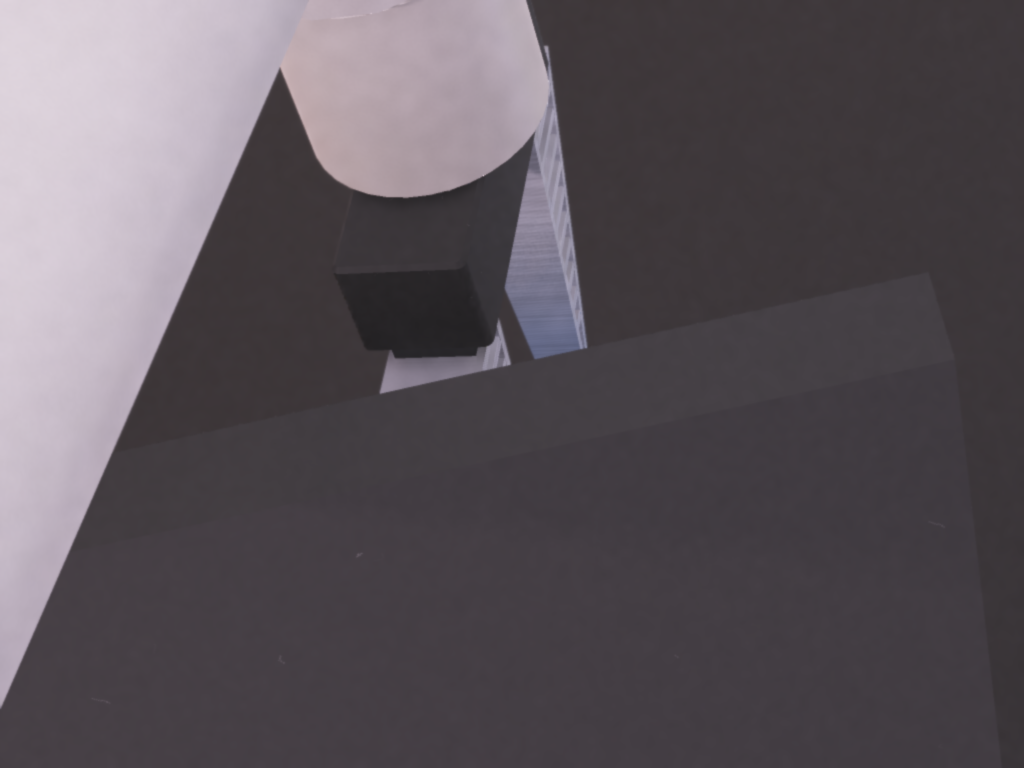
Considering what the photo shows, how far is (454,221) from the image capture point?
22.76 inches

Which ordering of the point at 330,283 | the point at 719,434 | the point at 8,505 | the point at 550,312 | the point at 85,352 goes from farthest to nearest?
1. the point at 330,283
2. the point at 550,312
3. the point at 719,434
4. the point at 85,352
5. the point at 8,505

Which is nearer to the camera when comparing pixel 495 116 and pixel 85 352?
pixel 85 352

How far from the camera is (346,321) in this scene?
2387mm

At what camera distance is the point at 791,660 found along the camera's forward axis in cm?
44.4

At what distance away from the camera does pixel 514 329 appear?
233.0 cm

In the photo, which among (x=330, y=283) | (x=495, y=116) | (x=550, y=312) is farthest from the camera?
(x=330, y=283)

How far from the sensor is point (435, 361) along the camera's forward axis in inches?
23.68

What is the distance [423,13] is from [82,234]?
8.62 inches

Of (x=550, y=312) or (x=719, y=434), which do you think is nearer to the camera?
(x=719, y=434)

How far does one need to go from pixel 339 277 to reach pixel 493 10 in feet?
0.250

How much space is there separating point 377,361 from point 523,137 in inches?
69.46

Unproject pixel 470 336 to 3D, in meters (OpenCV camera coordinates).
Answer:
(-0.010, -0.012, 0.589)

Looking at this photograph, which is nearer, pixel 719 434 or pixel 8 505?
pixel 8 505

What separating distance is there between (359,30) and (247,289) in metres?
1.922

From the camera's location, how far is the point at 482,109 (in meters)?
0.568

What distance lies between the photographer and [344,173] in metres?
0.586

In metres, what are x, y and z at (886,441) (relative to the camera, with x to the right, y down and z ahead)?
(0.063, 0.010, 0.398)

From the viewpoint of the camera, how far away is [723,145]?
243.2cm

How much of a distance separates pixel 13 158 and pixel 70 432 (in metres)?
0.041

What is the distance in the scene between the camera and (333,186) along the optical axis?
252.0cm

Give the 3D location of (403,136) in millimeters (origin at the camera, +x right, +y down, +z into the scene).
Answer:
(-26, -60, 567)

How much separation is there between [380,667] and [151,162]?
0.390 feet
